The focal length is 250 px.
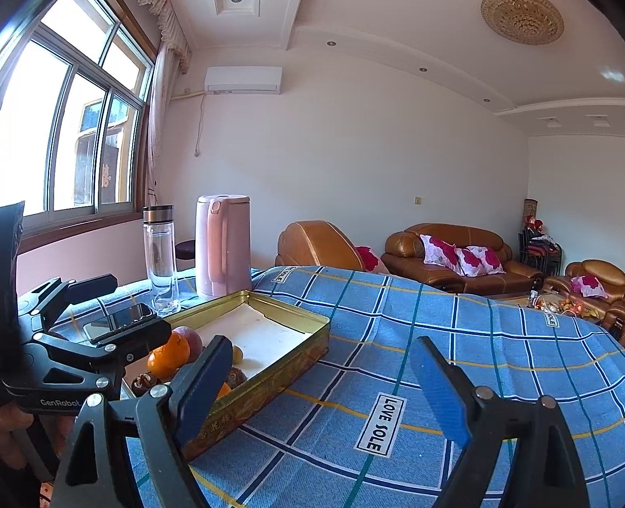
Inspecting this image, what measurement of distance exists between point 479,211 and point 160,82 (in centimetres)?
408.6

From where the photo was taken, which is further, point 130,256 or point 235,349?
point 130,256

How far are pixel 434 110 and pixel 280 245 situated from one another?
2.621m

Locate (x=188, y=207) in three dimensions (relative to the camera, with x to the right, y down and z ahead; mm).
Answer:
(-1288, -493, 2382)

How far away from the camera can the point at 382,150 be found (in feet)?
8.665

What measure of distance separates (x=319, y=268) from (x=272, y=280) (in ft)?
0.367

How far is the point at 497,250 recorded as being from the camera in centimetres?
274.4

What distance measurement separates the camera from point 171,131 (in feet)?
7.053

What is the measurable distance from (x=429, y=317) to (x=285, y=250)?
5.302 feet

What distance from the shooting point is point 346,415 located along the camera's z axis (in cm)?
23.5

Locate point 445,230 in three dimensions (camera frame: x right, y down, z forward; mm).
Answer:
(1582, -295, 2729)

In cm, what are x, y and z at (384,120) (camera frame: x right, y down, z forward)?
(81.3, -155.0, 256.4)

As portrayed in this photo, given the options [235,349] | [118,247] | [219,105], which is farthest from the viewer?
[219,105]

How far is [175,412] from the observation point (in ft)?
0.209

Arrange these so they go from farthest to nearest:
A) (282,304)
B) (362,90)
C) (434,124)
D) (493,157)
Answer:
1. (493,157)
2. (434,124)
3. (362,90)
4. (282,304)

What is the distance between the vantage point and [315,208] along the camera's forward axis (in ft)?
8.680

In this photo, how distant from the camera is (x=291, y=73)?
224.8 cm

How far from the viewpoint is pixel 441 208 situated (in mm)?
2907

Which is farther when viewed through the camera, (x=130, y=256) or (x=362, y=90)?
(x=362, y=90)

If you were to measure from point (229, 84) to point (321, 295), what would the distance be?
2503mm

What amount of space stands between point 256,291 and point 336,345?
10.46 inches

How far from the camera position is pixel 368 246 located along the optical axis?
283.8cm

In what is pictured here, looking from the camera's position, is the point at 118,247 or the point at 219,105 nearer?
the point at 118,247
